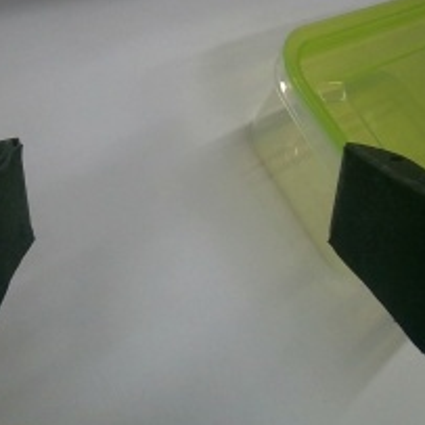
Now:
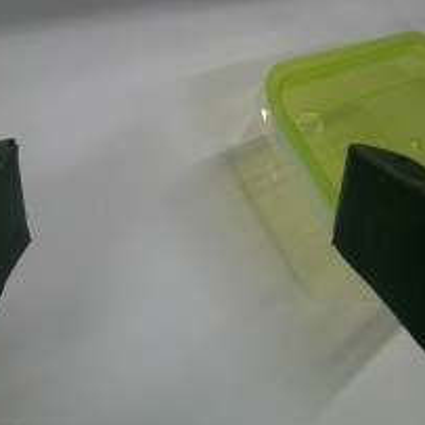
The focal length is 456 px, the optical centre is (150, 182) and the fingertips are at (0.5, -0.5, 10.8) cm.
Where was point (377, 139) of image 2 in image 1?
[407, 107]
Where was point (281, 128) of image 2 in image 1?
[302, 100]
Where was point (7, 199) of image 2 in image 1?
[11, 199]
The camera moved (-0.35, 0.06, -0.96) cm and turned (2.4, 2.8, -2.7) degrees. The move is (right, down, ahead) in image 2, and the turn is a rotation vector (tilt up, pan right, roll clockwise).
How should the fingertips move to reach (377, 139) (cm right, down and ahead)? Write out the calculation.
Same point in image 1: (407, 107)
Lens distortion: small
With the camera's turn undone = (407, 107) rotated by (-2.4, -2.8, 2.7) degrees = (380, 139)
Shift in x = 380 − 377 = 3 px, too small to triangulate
Estimated depth ≈ 20.2 cm
Right of the camera = (x − centre x) × depth / focal length = (377 − 150) × 20.2 / 456 = 10.1 cm
Down from the camera = (y − centre y) × depth / focal length = (139 − 182) × 20.2 / 456 = -1.9 cm
Offset = (right, down, depth) − fingertips = (10.1, -1.9, 20.2) − (0.5, -0.5, 10.8) = (9.6, -1.4, 9.4) cm
Would closing now pinch that exact spot? no
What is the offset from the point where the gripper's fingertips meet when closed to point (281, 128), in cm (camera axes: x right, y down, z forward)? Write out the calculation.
Same point in image 1: (302, 100)
Lens distortion: small
With the camera's turn undone = (302, 100) rotated by (-2.4, -2.8, 2.7) degrees = (280, 127)
Shift in x = 280 − 281 = -1 px, too small to triangulate
Estimated depth ≈ 17.2 cm
Right of the camera = (x − centre x) × depth / focal length = (281 − 150) × 17.2 / 456 = 4.9 cm
Down from the camera = (y − centre y) × depth / focal length = (128 − 182) × 17.2 / 456 = -2.0 cm
Offset = (right, down, depth) − fingertips = (4.9, -2.0, 17.2) − (0.5, -0.5, 10.8) = (4.4, -1.5, 6.4) cm
Would closing now pinch that exact spot? no
